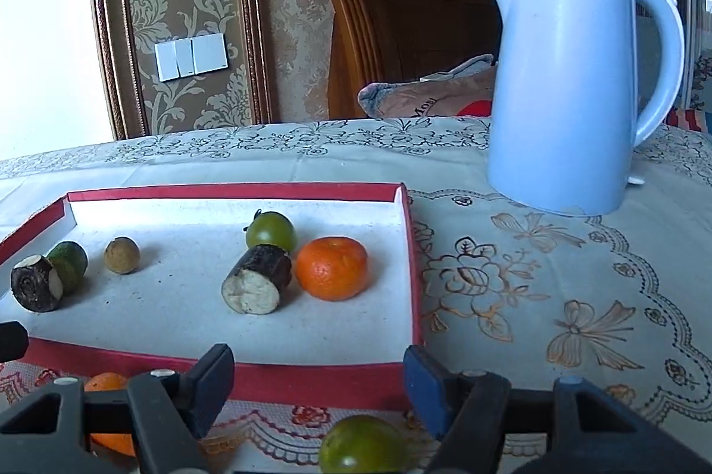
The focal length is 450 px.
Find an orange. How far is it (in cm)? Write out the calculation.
Position in the image: (330, 266)
Endpoints: (294, 268), (368, 268)
Span in pixels = 368 − 294 = 74 px
True span ≈ 4.4 cm
Distance from the camera = focal length × true span ÷ span in pixels = 450 × 4.4 ÷ 74 = 26.8 cm
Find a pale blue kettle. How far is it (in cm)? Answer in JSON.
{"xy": [568, 126], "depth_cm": 32.7}
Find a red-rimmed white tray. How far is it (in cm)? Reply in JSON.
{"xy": [313, 352], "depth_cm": 23.2}
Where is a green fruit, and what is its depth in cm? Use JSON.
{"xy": [359, 443], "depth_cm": 15.2}
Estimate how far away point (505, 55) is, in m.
0.36
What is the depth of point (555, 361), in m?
0.21
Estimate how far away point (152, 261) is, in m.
0.32
